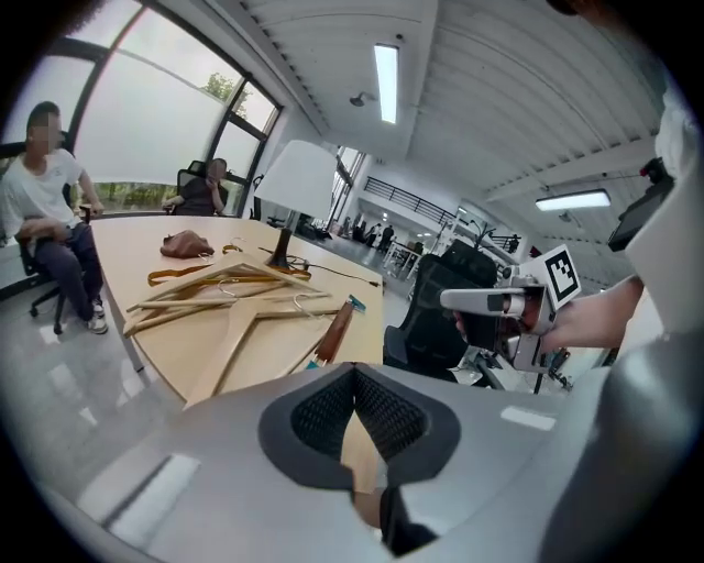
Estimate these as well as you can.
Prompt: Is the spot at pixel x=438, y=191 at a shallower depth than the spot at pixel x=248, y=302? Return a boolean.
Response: False

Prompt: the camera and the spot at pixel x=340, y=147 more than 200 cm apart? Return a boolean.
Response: True

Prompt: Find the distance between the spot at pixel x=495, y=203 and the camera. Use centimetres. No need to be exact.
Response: About 263 cm

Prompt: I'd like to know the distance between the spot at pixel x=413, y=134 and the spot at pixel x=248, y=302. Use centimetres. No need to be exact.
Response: About 334 cm

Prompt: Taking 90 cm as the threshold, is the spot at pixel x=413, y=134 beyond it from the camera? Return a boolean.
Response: True

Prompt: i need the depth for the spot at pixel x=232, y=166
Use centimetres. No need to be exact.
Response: About 190 cm

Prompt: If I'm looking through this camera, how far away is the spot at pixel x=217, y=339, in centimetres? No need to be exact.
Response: About 19 cm

